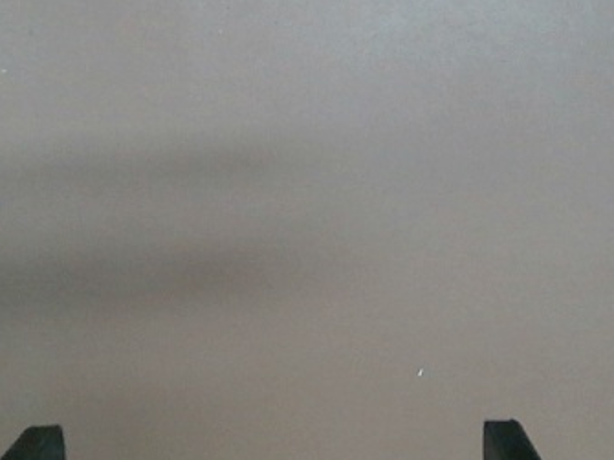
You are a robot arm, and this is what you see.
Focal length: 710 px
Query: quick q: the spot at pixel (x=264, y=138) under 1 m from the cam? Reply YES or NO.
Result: YES.
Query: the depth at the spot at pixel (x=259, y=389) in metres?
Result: 0.651 m.
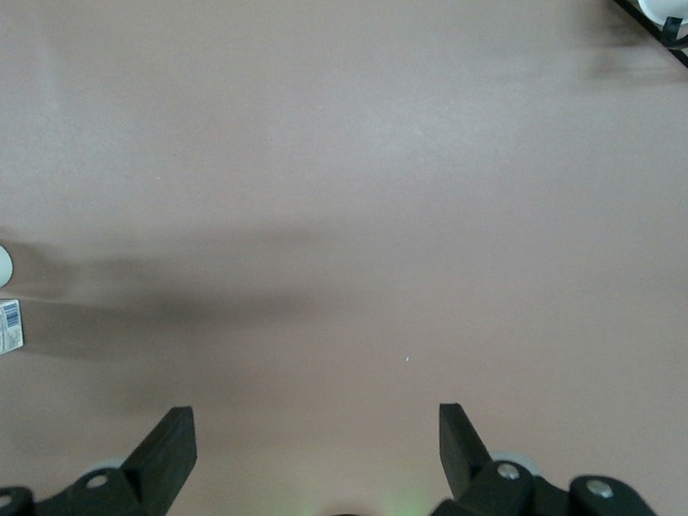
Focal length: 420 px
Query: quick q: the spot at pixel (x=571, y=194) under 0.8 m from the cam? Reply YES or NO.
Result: YES.
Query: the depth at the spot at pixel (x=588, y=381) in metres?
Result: 0.634 m.
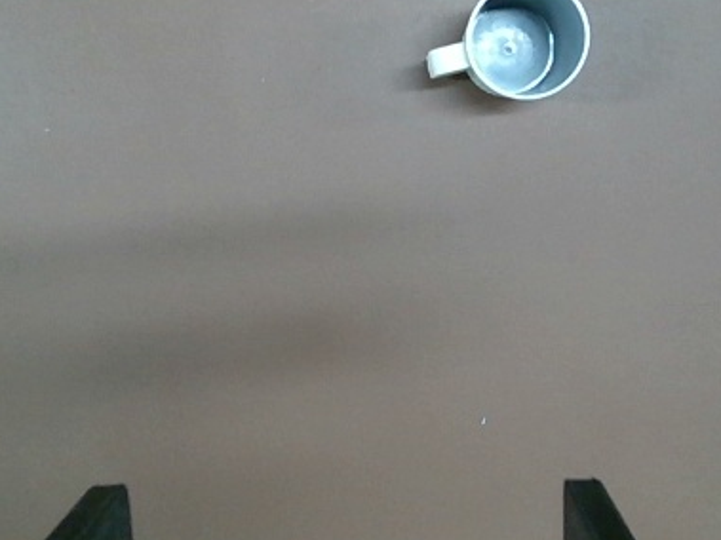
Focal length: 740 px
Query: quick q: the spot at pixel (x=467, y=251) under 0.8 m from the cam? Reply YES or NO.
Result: YES.
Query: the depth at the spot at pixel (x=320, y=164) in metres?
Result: 0.601 m.
